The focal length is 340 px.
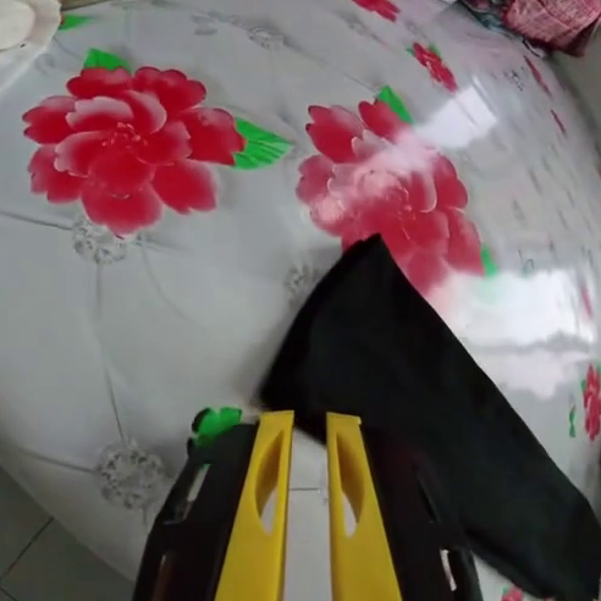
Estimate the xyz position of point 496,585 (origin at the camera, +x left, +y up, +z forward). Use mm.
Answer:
(-271, -358, 299)

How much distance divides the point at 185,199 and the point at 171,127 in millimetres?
66

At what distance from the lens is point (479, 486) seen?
11.82 inches

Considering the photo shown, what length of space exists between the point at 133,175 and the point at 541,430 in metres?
0.567

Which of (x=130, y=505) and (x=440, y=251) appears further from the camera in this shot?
(x=440, y=251)

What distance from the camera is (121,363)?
17.9cm

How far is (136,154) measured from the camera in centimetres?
22.1

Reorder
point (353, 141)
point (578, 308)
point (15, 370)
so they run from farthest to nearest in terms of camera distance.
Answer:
point (578, 308) > point (353, 141) > point (15, 370)

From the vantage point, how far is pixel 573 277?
1.928 feet

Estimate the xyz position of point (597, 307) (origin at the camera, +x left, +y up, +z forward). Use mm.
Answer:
(-719, 45, 666)

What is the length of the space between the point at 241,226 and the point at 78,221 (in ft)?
0.350

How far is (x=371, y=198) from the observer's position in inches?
12.47

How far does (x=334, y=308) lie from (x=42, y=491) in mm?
225

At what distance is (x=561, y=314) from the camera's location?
51.3 cm

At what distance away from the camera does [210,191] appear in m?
0.241

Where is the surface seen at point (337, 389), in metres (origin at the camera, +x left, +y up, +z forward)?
(-0.027, -0.062, 0.240)

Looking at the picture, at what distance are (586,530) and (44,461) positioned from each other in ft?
2.788

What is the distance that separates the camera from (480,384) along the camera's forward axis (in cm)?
32.5

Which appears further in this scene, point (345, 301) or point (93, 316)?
point (345, 301)

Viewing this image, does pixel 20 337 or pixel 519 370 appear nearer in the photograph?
pixel 20 337

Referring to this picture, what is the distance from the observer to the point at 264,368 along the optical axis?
0.724 ft

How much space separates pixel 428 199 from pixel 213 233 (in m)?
0.240

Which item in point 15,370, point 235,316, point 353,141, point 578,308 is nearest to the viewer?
point 15,370
